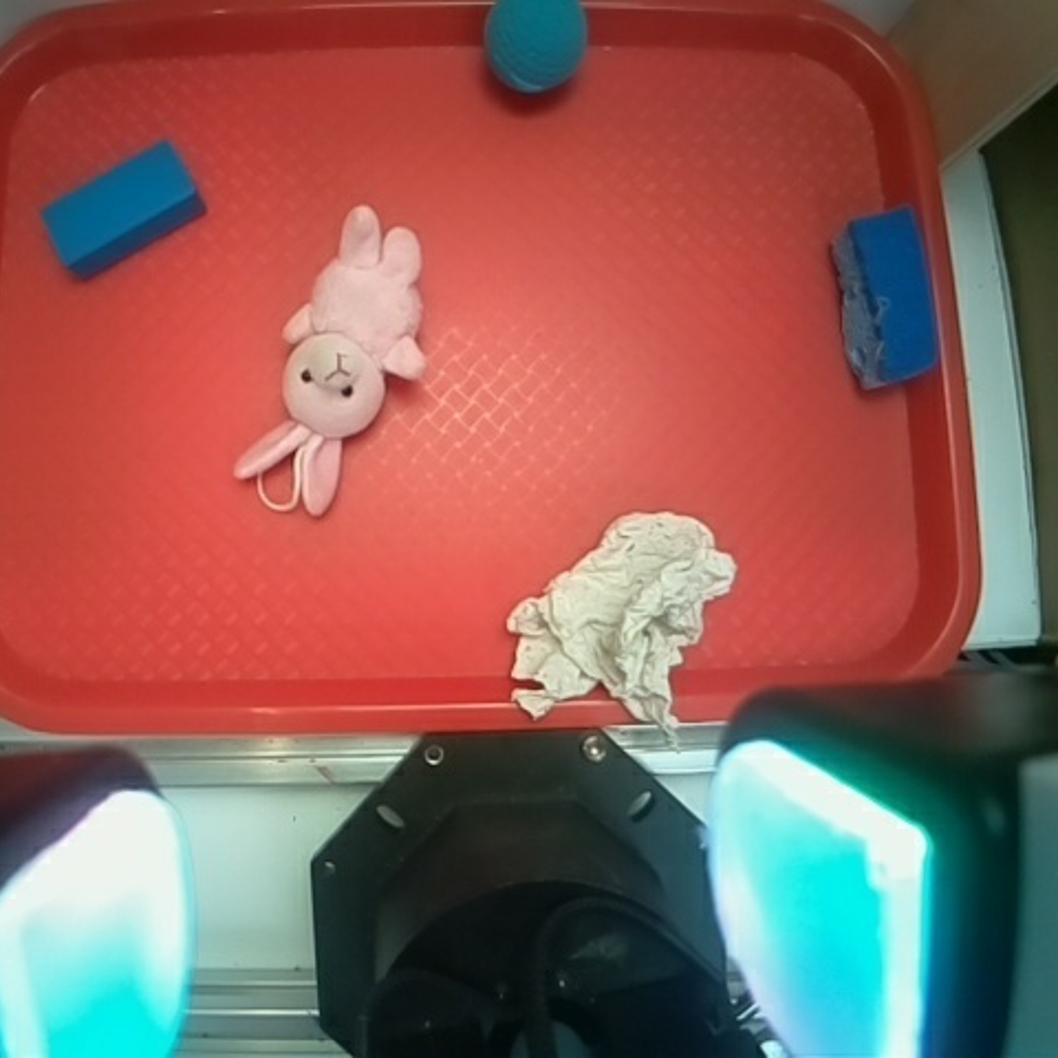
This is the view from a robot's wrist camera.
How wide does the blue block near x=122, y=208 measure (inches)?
About 1.3in

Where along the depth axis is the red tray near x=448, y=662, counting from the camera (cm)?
About 27.9cm

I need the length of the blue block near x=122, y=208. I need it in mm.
About 60mm

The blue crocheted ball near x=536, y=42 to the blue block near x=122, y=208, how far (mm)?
About 173mm

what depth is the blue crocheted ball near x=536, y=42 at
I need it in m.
About 0.270m

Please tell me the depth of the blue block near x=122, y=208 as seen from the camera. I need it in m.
About 0.275m

